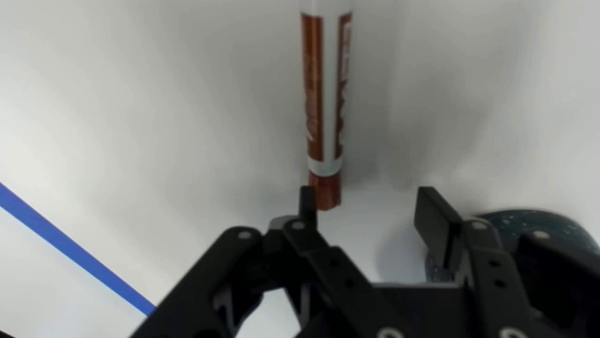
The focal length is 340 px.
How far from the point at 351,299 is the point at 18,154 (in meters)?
0.214

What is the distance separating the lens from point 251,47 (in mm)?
138

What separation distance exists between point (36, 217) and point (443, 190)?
27.0 cm

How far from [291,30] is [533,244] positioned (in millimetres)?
113

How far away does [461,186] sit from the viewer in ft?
0.577

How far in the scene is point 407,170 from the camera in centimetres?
17.3

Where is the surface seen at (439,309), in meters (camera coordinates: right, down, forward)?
(0.035, 0.035, 0.087)

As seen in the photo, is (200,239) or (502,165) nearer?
(502,165)

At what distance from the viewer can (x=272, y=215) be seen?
21.0 centimetres

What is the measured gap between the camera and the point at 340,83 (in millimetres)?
138

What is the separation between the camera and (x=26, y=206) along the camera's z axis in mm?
236

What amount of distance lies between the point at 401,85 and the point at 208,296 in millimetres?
109

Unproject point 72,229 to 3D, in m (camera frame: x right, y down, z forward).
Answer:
(-0.166, 0.043, 0.248)

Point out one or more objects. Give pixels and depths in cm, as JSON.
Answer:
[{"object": "sharpie", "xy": [326, 103], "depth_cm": 14.3}]

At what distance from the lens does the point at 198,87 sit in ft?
0.504

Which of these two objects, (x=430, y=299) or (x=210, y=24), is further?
(x=210, y=24)

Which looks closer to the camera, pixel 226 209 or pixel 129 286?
pixel 226 209

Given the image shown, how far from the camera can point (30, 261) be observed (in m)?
0.290
